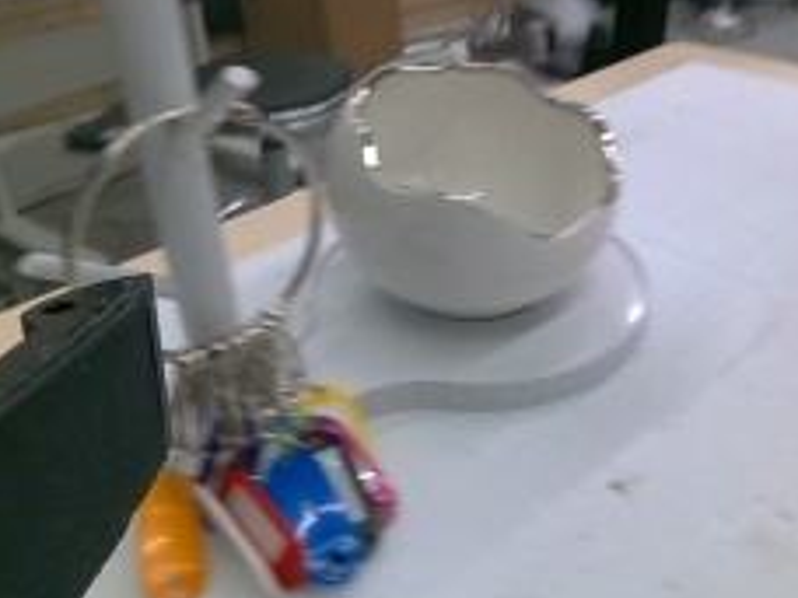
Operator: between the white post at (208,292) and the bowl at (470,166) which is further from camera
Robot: the bowl
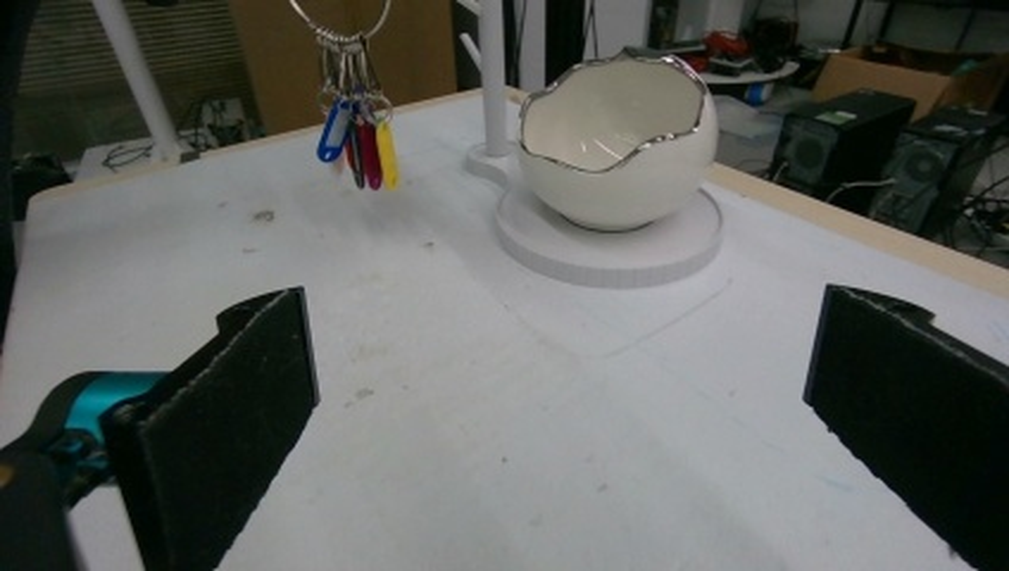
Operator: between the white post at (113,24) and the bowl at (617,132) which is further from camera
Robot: the white post
